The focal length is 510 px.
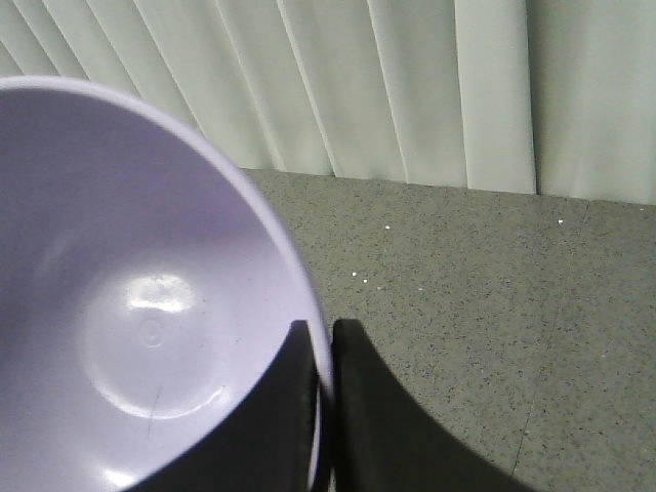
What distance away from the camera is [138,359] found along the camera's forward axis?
168 mm

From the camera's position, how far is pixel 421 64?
0.644m

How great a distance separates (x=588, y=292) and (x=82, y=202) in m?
0.540

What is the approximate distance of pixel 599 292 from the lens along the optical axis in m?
0.549

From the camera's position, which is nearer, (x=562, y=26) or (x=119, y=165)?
(x=119, y=165)

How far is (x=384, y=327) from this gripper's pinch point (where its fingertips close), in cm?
48.4

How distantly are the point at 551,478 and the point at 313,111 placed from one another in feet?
1.850

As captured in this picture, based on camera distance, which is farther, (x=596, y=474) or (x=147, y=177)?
(x=596, y=474)

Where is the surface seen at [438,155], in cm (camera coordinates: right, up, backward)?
(15.7, 10.7, -73.0)

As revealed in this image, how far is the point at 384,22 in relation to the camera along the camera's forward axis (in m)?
0.612

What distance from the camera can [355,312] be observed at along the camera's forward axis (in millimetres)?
623

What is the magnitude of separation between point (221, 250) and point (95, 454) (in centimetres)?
7.3

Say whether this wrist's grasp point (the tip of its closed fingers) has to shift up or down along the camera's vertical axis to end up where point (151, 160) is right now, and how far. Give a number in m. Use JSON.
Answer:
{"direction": "up", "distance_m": 0.049}

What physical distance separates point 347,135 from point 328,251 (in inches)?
7.57

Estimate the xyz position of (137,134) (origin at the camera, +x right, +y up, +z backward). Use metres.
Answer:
(-0.048, 0.024, -0.129)

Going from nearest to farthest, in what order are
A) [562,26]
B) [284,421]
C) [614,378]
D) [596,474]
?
[284,421]
[596,474]
[614,378]
[562,26]

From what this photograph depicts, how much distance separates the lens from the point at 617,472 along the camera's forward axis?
1.366 feet

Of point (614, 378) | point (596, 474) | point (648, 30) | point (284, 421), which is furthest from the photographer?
point (648, 30)

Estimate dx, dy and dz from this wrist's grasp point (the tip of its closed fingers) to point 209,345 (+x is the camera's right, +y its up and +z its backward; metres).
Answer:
(-0.039, -0.008, -0.046)

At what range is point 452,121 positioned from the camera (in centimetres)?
68.6

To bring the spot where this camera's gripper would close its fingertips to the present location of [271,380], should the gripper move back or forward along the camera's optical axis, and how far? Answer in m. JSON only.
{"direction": "back", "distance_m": 0.033}

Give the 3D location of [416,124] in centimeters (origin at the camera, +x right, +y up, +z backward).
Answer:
(12.2, 14.6, -70.7)

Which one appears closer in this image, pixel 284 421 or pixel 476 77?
pixel 284 421

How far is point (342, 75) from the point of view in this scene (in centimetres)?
71.7

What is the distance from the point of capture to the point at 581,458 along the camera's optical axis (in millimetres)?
432

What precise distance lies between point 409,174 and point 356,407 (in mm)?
717

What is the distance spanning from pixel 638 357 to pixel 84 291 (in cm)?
50.0
